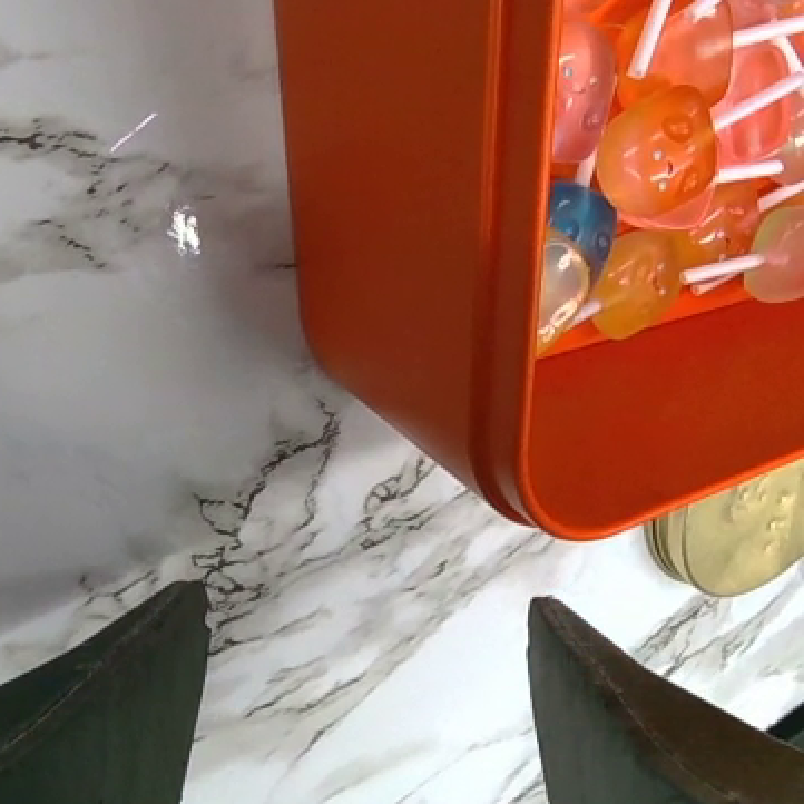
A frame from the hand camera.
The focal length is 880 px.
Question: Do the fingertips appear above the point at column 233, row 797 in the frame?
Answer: Yes.

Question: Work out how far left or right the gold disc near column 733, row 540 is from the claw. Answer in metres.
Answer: Maybe 0.10 m to the right.

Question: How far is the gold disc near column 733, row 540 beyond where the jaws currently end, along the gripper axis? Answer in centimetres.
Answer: The gold disc near column 733, row 540: 7 cm.

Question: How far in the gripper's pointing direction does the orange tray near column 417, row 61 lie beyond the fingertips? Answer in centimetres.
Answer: 2 cm from the fingertips.

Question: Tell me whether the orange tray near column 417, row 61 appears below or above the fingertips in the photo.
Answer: The orange tray near column 417, row 61 appears above the fingertips in the photo.

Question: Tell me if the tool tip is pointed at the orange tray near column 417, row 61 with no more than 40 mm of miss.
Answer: No.

